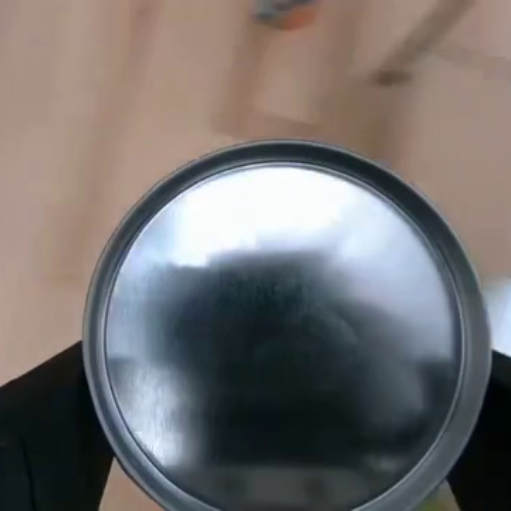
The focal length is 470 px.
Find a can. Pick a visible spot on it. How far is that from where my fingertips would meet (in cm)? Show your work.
Where the fingertips would meet: at (275, 339), depth ≈ 10.9 cm
Can: at (284, 325), depth ≈ 8.4 cm
Ahead = object depth - fingertip depth = 8.4 - 10.9 = -2.5 cm
Right of the fingertips ≈ -0.1 cm
Down from the fingertips ≈ -0.7 cm
Distance = sqrt(ahead^2 + right^2 + down^2) = sqrt((-2.5)^2 + (-0.1)^2 + (-0.7)^2) = 2.6 cm
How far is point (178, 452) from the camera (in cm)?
8.0
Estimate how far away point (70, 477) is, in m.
0.073
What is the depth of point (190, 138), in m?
0.339
